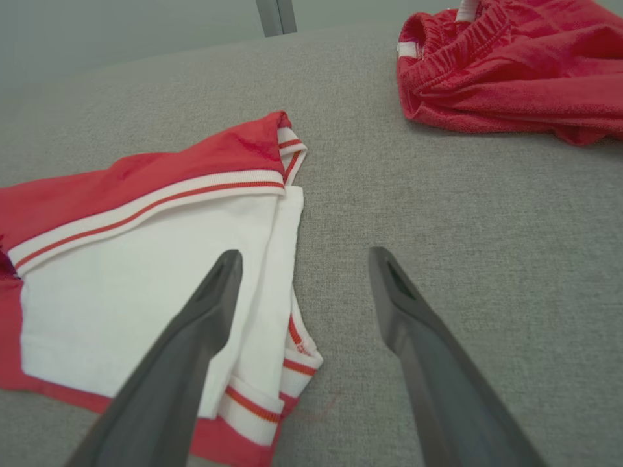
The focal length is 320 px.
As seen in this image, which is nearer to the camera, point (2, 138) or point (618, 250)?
point (618, 250)

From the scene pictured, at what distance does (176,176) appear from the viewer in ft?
0.598

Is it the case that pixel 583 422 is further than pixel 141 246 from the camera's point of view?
No

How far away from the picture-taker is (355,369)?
0.457 ft

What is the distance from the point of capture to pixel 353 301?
0.154 m

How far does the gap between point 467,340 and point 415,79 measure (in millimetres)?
152

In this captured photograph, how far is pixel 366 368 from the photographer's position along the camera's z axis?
0.139 meters

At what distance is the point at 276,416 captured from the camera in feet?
0.393

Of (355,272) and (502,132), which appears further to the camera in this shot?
(502,132)

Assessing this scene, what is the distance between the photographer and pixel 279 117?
0.654 ft

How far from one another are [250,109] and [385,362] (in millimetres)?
215

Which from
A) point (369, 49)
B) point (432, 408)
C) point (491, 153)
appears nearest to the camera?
point (432, 408)

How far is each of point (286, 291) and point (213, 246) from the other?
4.9 centimetres

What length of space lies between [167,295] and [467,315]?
5.64 inches

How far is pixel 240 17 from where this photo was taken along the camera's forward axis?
624 millimetres

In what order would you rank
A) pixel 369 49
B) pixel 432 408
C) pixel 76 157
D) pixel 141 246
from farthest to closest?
pixel 369 49 > pixel 76 157 > pixel 141 246 > pixel 432 408

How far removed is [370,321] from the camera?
14.8 centimetres

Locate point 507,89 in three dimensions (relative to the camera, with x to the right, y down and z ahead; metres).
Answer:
(0.111, -0.082, 0.182)

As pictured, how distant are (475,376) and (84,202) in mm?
227

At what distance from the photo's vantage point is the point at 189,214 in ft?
0.586

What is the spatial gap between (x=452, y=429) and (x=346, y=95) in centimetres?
24.0

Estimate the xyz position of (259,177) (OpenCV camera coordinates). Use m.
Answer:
(-0.029, -0.032, 0.180)

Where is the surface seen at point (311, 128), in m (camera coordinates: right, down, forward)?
(0.000, -0.077, 0.231)
